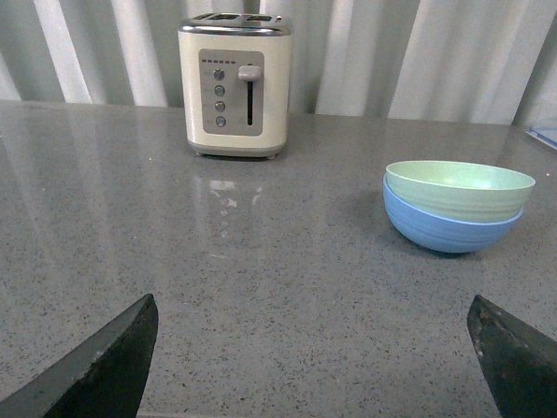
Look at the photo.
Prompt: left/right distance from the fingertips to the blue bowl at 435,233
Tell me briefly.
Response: Looks like 139 mm right.

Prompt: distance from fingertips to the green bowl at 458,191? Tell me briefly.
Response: It's 261 mm.

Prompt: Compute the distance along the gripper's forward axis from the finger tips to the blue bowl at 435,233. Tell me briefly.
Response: Close to 216 mm.

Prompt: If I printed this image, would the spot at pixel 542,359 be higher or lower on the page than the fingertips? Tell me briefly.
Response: The spot at pixel 542,359 is lower in the image.

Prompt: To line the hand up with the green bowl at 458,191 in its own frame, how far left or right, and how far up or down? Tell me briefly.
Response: Shift 146 mm right and 58 mm down.

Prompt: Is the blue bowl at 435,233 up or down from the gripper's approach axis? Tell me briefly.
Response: Shift down.

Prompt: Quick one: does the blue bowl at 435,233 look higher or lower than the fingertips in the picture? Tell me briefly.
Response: In the picture, the blue bowl at 435,233 appears higher than the fingertips.

